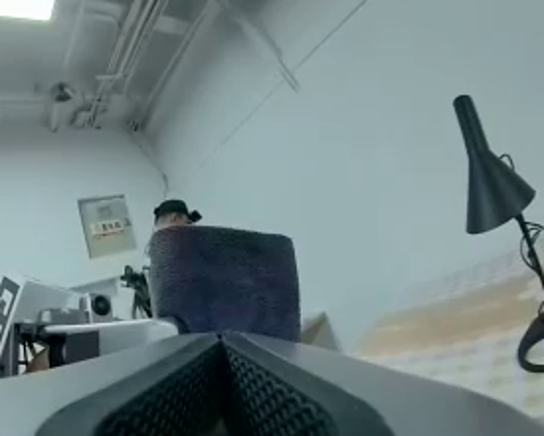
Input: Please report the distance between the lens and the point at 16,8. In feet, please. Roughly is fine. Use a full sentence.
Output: The picture puts the point at 16,8 at a depth of 3 ft.
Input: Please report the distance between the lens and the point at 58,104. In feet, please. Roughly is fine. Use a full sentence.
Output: The picture puts the point at 58,104 at a depth of 7 ft.
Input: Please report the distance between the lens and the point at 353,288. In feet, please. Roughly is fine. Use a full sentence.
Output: The picture puts the point at 353,288 at a depth of 6 ft.
